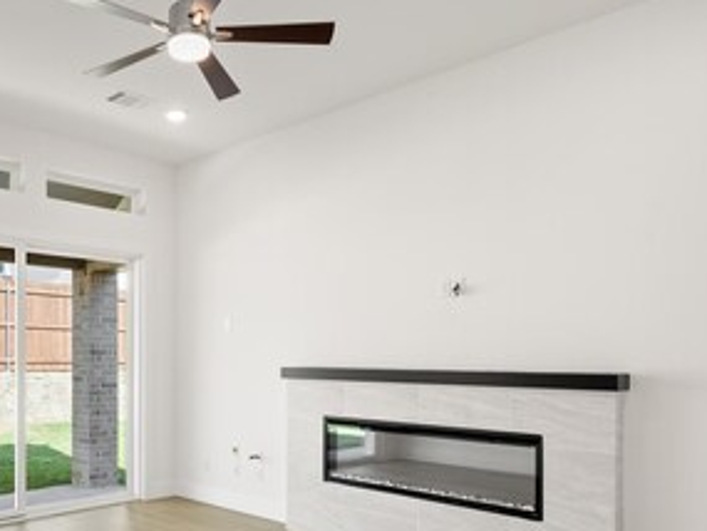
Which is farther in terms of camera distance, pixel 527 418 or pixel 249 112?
pixel 249 112

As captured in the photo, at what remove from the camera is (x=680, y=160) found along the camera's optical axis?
12.7 ft

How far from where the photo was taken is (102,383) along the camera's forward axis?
17.9 feet

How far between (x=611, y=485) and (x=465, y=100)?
244 cm

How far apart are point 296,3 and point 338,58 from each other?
729 mm

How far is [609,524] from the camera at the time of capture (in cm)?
360

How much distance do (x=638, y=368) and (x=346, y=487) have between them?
1.91 metres

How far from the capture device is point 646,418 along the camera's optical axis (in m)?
3.75

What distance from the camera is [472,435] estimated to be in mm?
4105

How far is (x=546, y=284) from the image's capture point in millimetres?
4158

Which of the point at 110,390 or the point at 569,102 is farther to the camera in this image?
the point at 110,390

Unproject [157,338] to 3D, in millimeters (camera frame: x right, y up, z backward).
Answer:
(-1811, -667, -5731)

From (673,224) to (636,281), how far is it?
32 centimetres

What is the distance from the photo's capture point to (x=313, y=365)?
197 inches

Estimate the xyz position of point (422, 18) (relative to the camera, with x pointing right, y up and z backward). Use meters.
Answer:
(0.31, 1.30, -3.98)

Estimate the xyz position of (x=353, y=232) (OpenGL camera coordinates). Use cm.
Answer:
(-5, 22, -497)

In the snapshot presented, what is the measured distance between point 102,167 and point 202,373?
203 cm

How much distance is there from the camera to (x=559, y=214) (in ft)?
13.7

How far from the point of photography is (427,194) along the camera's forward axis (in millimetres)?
4659

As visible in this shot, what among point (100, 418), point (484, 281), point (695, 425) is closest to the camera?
point (695, 425)

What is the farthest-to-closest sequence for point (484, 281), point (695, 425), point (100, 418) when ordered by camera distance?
1. point (100, 418)
2. point (484, 281)
3. point (695, 425)

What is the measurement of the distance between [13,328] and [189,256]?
6.01 ft

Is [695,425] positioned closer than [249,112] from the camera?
Yes
